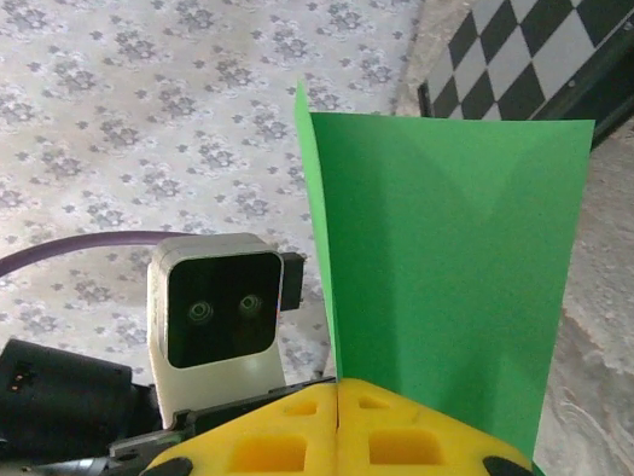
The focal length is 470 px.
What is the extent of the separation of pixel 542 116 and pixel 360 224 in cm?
23.3

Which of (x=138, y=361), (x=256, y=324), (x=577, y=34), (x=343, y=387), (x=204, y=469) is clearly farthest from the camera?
(x=138, y=361)

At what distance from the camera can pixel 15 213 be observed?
0.640 metres

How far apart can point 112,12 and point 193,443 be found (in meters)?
0.662

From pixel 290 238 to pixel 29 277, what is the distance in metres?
0.360

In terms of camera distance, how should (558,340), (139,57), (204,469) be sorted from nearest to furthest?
(204,469)
(558,340)
(139,57)

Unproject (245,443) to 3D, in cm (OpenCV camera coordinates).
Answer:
(-1.1, 3.1, 7.1)

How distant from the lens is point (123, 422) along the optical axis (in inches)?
8.69

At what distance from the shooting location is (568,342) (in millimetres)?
289

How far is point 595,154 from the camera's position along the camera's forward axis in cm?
29.4

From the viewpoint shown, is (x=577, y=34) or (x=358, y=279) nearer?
(x=358, y=279)

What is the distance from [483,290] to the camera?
115mm

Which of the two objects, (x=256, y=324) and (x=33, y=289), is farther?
(x=33, y=289)

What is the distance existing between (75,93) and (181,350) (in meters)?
0.569

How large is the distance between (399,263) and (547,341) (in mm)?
46

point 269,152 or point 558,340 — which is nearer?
point 558,340

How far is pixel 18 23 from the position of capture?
583mm

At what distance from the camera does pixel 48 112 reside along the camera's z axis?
2.020 ft

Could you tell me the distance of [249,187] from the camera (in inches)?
27.12

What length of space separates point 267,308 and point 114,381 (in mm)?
102

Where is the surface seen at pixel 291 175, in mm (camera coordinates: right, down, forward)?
(-37, -92, 695)

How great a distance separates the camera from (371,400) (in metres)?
0.082

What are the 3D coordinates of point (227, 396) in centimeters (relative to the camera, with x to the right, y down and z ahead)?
(-3.4, 6.0, 18.1)
